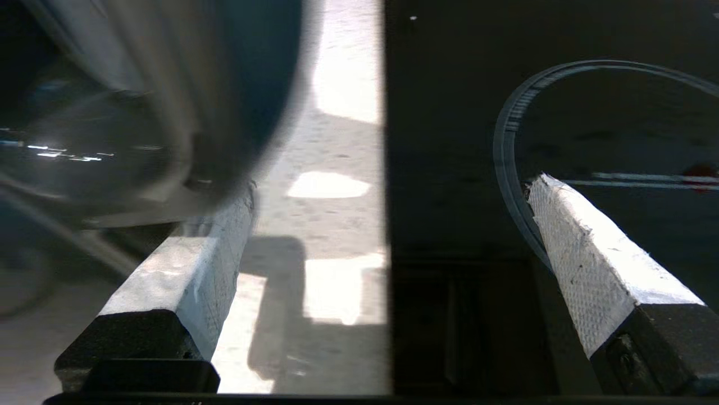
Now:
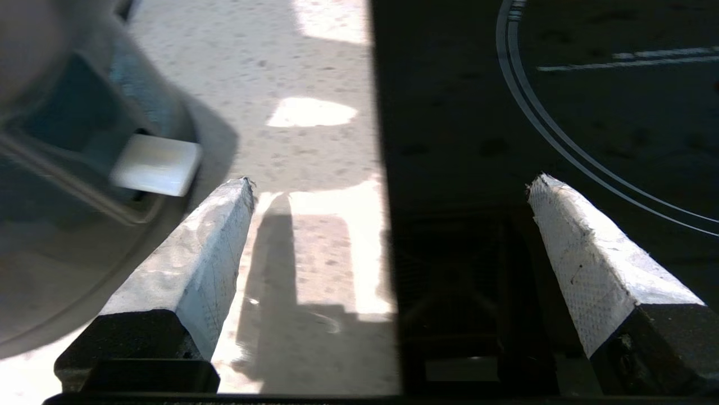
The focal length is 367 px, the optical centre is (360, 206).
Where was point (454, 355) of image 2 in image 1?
out of view
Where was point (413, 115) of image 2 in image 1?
[416, 212]
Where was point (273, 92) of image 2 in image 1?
[291, 174]
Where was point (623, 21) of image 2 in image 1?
[604, 142]
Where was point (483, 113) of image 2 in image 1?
[479, 217]
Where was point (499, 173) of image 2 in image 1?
[489, 277]
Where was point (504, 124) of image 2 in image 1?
[497, 229]
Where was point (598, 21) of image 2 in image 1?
[583, 139]
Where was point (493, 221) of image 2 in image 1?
[481, 324]
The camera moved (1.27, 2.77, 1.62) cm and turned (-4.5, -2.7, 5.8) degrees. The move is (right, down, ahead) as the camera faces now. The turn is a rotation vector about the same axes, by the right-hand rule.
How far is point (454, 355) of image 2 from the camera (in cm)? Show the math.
Match in image 1: out of view, so can't triangulate
Depth by eye ≈ 12.7 cm
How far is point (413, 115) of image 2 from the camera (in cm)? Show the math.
Match in image 1: (416, 212)
Lens distortion: small
With the camera's turn undone = (416, 212) rotated by (4.5, 2.7, -5.8) degrees = (433, 176)
Shift in y = 176 - 115 = 61 px
Pixels from centre = 176 - 206 = -30 px
Depth = (focal length * move down - pixels from centre * move ahead) / shift = (367 * 2.77 - (-30) * 1.62) / 61 = (1016.59 - (-48.6)) / 61 = 1065.19 / 61 = 17.5 cm
